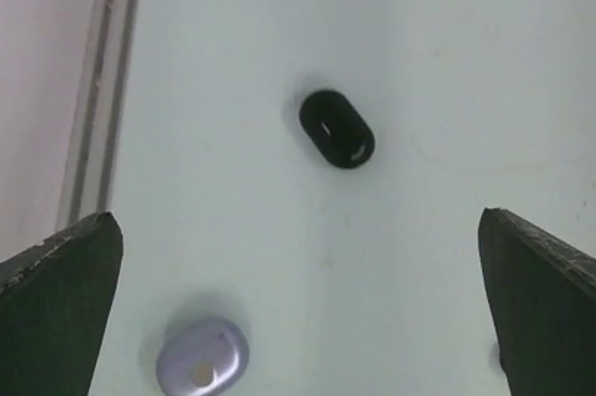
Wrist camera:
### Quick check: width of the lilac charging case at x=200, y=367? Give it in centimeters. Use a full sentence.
For the lilac charging case at x=200, y=367, the width is 6.2 cm.

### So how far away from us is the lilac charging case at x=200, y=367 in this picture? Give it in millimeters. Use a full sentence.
The lilac charging case at x=200, y=367 is at a depth of 416 mm.

